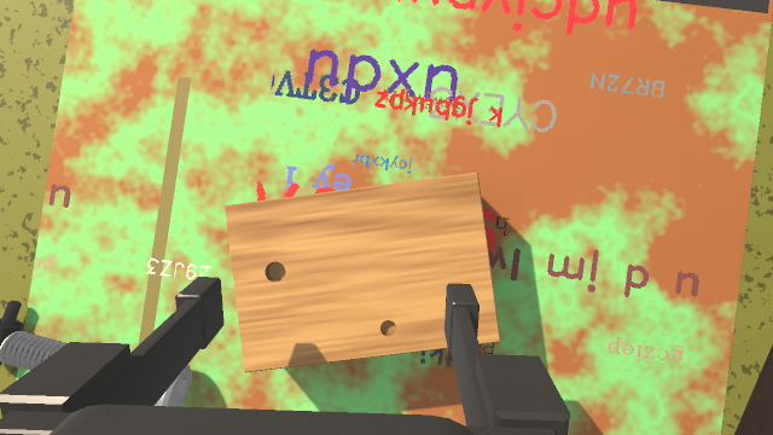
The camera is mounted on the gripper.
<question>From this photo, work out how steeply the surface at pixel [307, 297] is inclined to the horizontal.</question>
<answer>0°.</answer>
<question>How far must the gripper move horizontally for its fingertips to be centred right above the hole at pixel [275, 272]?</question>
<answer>3 centimetres.</answer>
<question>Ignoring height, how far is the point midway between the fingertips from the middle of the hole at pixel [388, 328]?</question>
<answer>2 centimetres.</answer>
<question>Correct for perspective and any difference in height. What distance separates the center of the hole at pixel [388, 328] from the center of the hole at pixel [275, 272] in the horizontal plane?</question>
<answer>5 centimetres.</answer>
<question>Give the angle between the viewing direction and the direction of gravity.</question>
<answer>2°.</answer>
